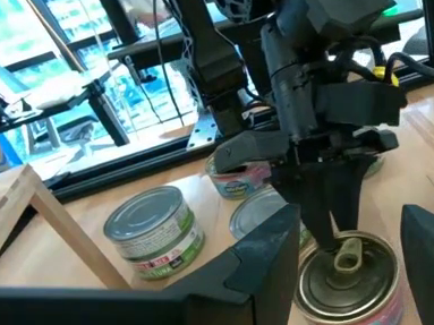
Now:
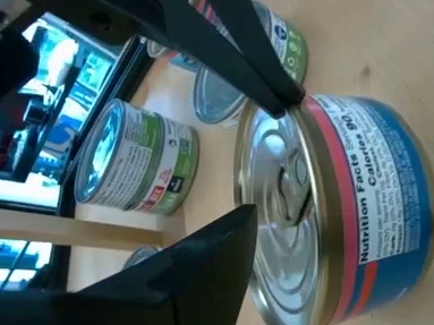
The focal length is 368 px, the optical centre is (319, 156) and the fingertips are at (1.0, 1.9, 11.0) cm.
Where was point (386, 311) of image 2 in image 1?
out of view
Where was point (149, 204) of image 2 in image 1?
[149, 265]
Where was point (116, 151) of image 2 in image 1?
[165, 220]
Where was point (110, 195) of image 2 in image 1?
[136, 245]
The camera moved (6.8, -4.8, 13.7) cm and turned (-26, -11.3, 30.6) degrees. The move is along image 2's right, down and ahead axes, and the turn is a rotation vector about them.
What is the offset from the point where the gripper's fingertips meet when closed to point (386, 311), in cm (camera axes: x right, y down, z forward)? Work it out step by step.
Match in image 1: out of view, so can't triangulate
Depth by eye ≈ 14.2 cm
Right of the camera = (x − centre x) × depth ÷ focal length = (386 − 319) × 14.2 ÷ 368 = 2.6 cm
Down from the camera = (y − centre y) × depth ÷ focal length = (311 − 156) × 14.2 ÷ 368 = 6.0 cm
Offset = (right, down, depth) − fingertips = (2.6, 6.0, 14.2) − (1.0, 1.9, 11.0) = (1.6, 4.1, 3.2) cm
Between the fingers? no
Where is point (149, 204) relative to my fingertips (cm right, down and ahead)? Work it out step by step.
Match in image 1: (149, 265)
Lens distortion: small
Without the rotation = (149, 265) rotated by (26, 11.3, -30.6) degrees = (264, 145)
Shift in x = 264 − 149 = 115 px
Pixels from centre = 264 − 319 = -55 px
Depth = (focal length × move right − pixels from centre × move ahead) ÷ shift = (368 × 6.8 − (-55) × 13.7) ÷ 115 = (2502.4 − (-753.5)) ÷ 115 = 3255.9 ÷ 115 = 28.3 cm
Right of the camera = (x − centre x) × depth ÷ focal length = (149 − 319) × 28.3 ÷ 368 = -13.1 cm
Down from the camera = (y − centre y) × depth ÷ focal length = (204 − 156) × 28.3 ÷ 368 = 3.7 cm
Offset = (right, down, depth) − fingertips = (-13.1, 3.7, 28.3) − (1.0, 1.9, 11.0) = (-14.1, 1.8, 17.3) cm
Between the fingers? no
